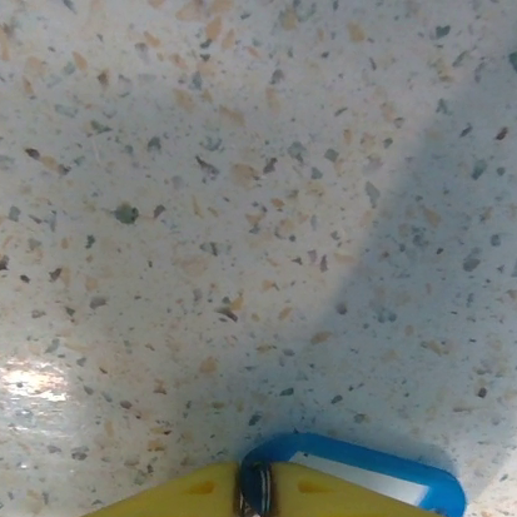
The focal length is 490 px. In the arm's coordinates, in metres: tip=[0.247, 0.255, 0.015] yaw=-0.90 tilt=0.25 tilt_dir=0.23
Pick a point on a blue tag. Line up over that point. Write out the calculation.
Blue tag: at (372, 468)
Going straight down, the gripper lands at: (255, 487)
Gap right in the image ≈ 0.023 m
Gap up in the image ≈ 0.001 m
Image right, in the arm's axes = (cos(yaw), sin(yaw)) = (cos(-0.90), sin(-0.90)) = (0.622, -0.783)
Image up, in the arm's axes = (-sin(yaw), cos(yaw)) = (0.783, 0.622)
Move = gap right × image right + gap up × image up = 0.023 × (0.622, -0.783) + 0.001 × (0.783, 0.622) = (0.015, -0.017) m
Target = tip + move = (0.247, 0.255) + (0.015, -0.017) = (0.262, 0.238) m
Length of the move = √(0.015² + (-0.017)²) = 0.023 m
Lined up before moving (within 0.02 m)? 0.023 ≥ 0.02, so no
